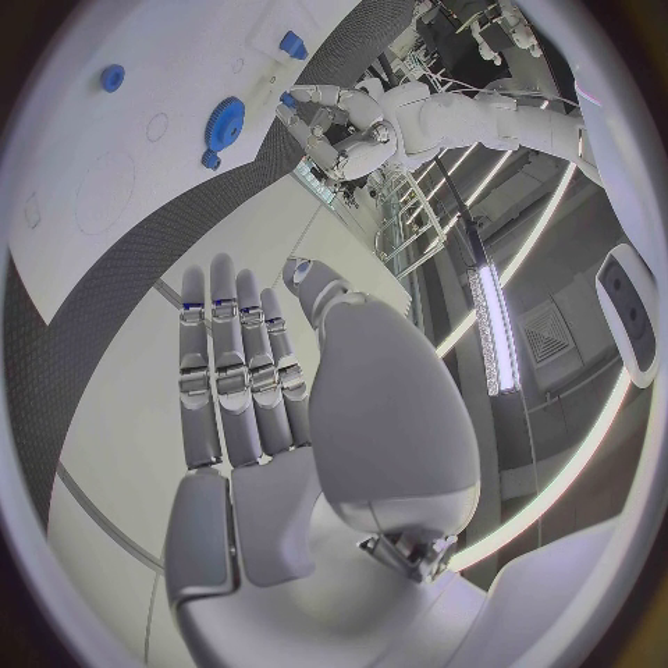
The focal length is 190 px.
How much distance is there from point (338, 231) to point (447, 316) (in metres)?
1.648

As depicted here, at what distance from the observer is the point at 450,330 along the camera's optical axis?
1.899 metres

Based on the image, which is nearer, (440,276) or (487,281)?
(487,281)

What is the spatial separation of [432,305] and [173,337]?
8.426 ft

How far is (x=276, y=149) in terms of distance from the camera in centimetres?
36.5

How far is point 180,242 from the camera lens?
248 millimetres

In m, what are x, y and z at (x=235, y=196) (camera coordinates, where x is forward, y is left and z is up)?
(0.357, 0.212, 0.251)

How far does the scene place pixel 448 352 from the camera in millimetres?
1762

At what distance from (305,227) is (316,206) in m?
0.140

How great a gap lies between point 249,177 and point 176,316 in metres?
0.845

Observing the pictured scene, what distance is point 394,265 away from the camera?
7.415 ft

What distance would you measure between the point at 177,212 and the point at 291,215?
35.72 inches

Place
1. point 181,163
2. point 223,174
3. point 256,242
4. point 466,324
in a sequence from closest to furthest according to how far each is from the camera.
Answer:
1. point 181,163
2. point 223,174
3. point 256,242
4. point 466,324

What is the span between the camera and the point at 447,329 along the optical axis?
1927 millimetres

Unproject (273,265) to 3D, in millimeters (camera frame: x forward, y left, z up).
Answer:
(989, 303, 302)

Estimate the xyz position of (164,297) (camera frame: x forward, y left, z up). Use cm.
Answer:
(79.0, 89.2, 15.8)

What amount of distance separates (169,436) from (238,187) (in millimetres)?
1090

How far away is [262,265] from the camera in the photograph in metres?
0.965

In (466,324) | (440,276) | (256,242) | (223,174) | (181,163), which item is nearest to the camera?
(181,163)

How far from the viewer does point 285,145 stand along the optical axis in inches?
15.54

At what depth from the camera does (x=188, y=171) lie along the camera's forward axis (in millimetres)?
162

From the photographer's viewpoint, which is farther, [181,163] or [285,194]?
[285,194]

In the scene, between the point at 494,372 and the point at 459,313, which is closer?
the point at 494,372
